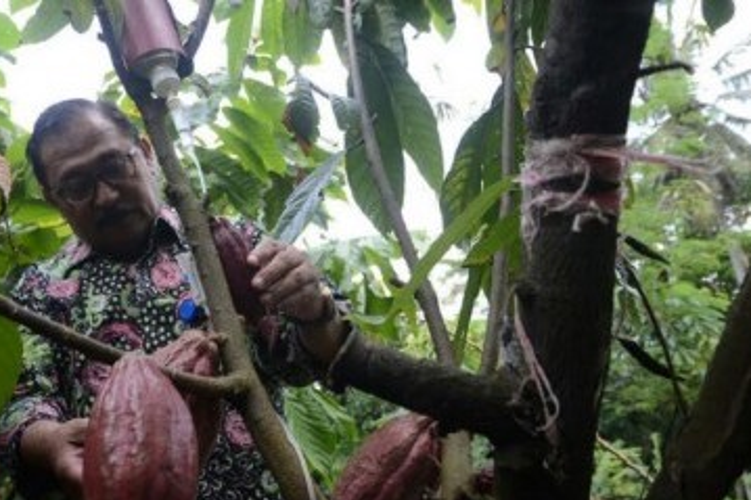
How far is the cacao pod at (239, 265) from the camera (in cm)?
81.7
